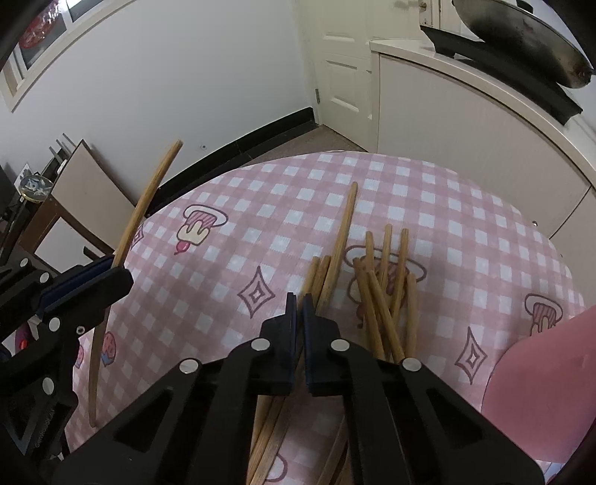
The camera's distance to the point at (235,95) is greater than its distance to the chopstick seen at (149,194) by 105.1 centimetres.
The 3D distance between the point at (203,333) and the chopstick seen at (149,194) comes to 9.5 centimetres.
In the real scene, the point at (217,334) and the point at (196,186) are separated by 142.6 centimetres, point to point.
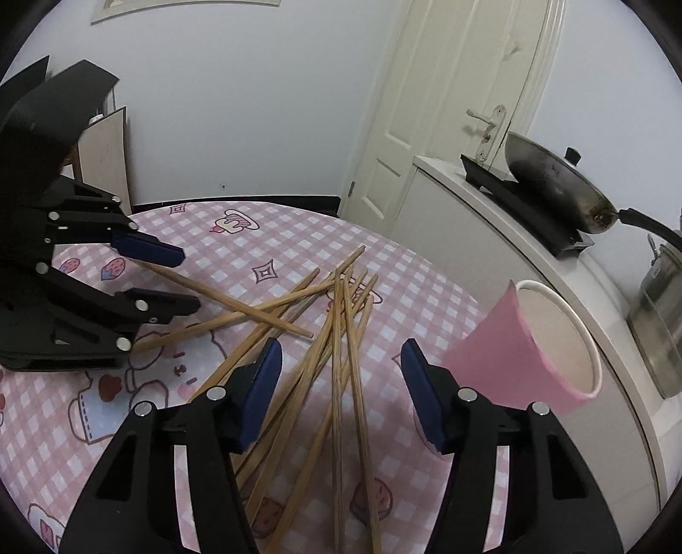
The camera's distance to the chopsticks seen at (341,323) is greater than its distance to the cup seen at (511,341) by 11.1 centimetres.
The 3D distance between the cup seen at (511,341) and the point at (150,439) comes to 14.0 centimetres.
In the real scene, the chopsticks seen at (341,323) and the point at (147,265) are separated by 18.4 centimetres, point to point.
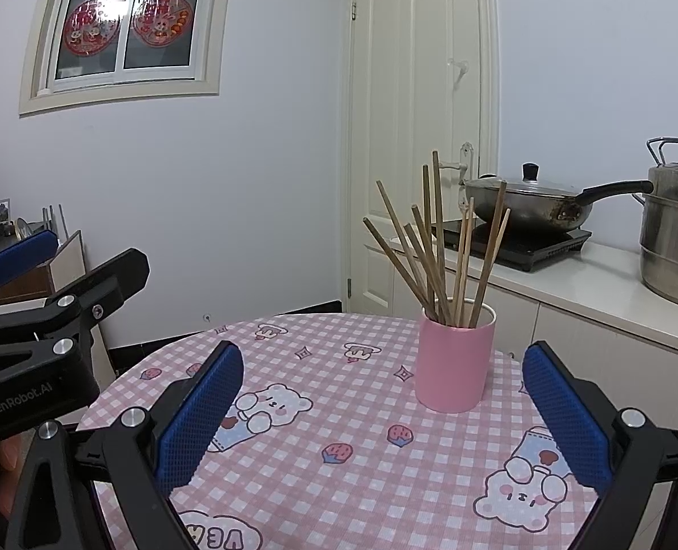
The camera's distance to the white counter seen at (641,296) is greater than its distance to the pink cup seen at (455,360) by 10.8 centimetres.
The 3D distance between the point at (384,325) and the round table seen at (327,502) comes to 34.3 centimetres.
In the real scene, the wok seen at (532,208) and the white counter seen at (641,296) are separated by 28.3 centimetres, point to point.
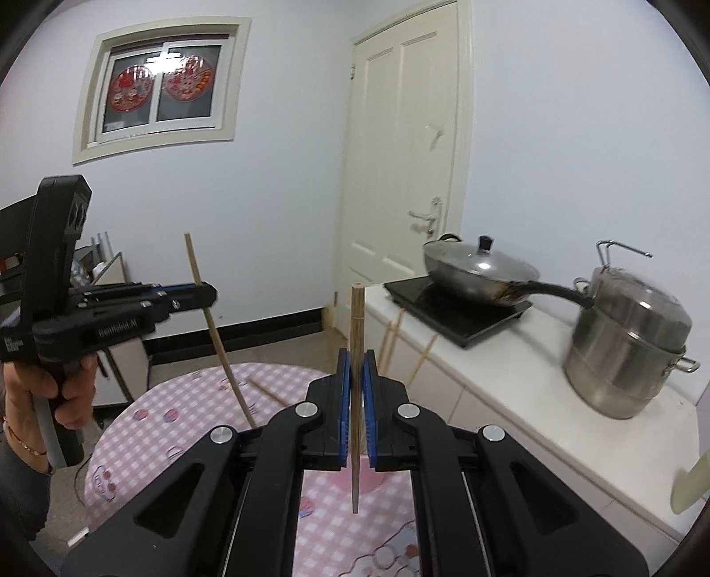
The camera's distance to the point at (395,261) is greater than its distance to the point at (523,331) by 74.1 centimetres.
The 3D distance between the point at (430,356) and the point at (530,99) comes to 86.0 centimetres.
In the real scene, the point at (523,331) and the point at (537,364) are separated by 14.0 centimetres, point to point.
